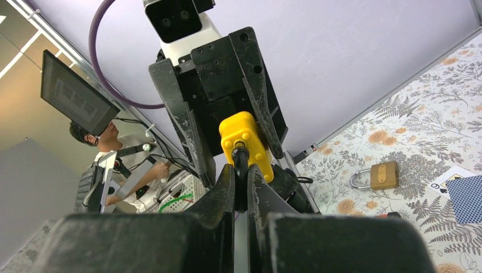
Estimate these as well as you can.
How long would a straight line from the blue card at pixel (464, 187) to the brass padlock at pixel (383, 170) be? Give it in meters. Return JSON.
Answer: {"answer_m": 0.133}
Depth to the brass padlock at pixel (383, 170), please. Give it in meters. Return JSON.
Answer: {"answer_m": 0.516}
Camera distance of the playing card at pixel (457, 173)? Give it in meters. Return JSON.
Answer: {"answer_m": 0.432}
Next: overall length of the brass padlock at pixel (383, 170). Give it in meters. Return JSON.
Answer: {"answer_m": 0.108}
